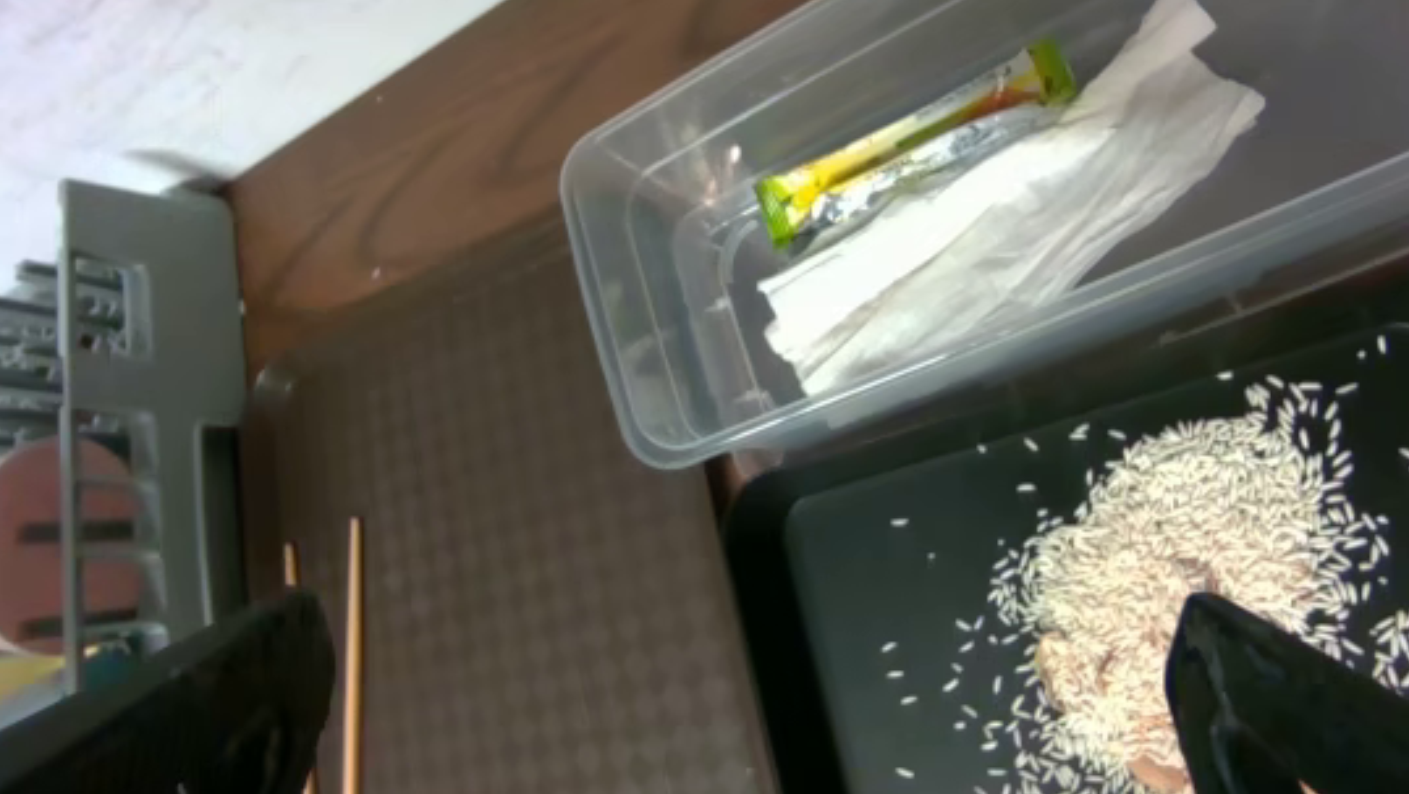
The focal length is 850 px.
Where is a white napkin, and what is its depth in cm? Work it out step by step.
Position in the image: (975, 250)
Endpoints: (796, 371), (1210, 72)
Apparent span = √((1210 − 796)² + (371 − 72)²) = 511 px
Physical span ≈ 19.4 cm
Depth = focal length × physical span / apparent span = 850 × 19.4 / 511 = 32.3 cm
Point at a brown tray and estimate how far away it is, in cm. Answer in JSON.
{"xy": [556, 687], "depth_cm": 40.0}
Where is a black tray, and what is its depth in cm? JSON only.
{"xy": [813, 507], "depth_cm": 36.6}
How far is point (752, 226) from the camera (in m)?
0.389
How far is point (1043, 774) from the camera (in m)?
0.310
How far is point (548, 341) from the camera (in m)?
0.436
